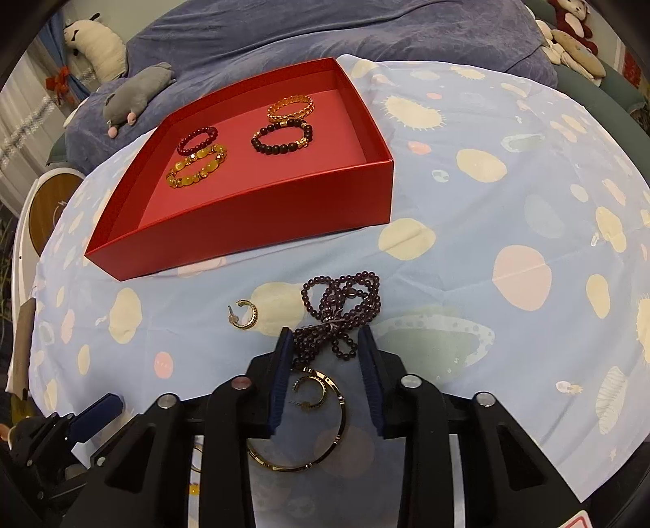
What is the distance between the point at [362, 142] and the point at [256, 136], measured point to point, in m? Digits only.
0.122
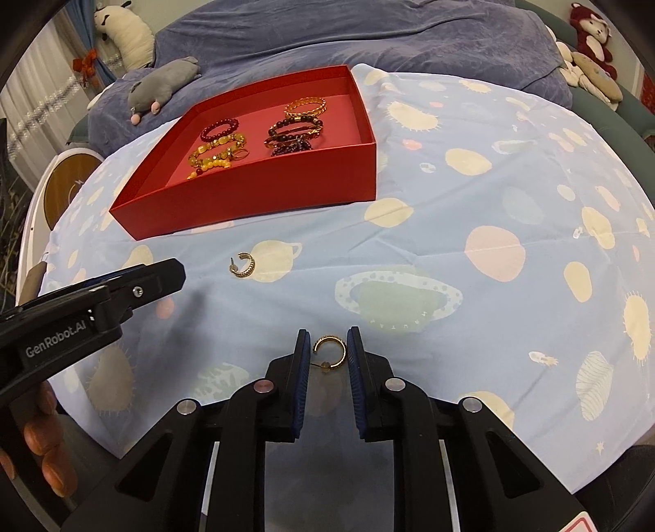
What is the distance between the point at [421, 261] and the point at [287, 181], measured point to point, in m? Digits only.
0.102
